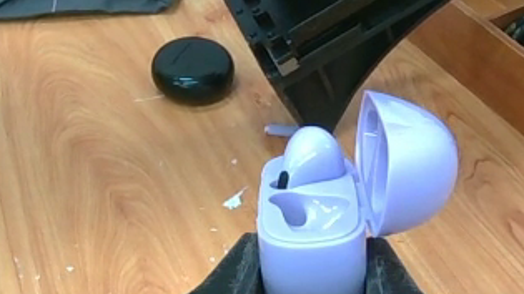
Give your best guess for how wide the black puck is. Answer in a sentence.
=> I'd estimate 47 mm.
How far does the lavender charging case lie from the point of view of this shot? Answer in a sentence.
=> The lavender charging case sits about 119 mm away.
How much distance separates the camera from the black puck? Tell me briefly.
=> Approximately 384 mm.
